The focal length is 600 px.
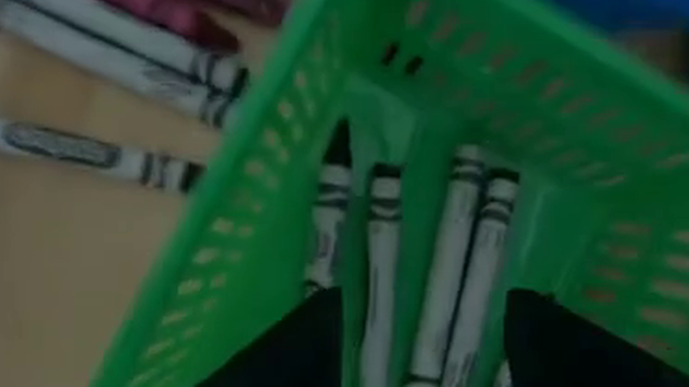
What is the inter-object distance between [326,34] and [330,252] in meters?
0.058

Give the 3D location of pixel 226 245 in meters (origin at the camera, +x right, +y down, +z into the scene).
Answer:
(-0.026, 0.012, 0.137)

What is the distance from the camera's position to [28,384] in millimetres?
160

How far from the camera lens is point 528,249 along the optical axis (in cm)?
17.0

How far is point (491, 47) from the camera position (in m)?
0.132

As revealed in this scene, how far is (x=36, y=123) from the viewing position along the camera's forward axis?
16.2 centimetres

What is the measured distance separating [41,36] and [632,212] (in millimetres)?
164

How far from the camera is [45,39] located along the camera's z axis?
0.159 meters

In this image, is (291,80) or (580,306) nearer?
(291,80)

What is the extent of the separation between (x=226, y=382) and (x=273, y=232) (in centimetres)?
9.6

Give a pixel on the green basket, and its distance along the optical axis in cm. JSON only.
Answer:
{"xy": [667, 193], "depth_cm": 14.8}

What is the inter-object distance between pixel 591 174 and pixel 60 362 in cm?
15.2

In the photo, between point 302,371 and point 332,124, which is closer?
point 302,371

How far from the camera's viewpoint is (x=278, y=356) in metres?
0.076

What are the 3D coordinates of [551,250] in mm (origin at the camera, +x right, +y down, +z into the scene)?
(60, 17, 171)

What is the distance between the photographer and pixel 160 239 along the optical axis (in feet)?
0.539

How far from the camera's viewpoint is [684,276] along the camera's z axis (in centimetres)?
13.8
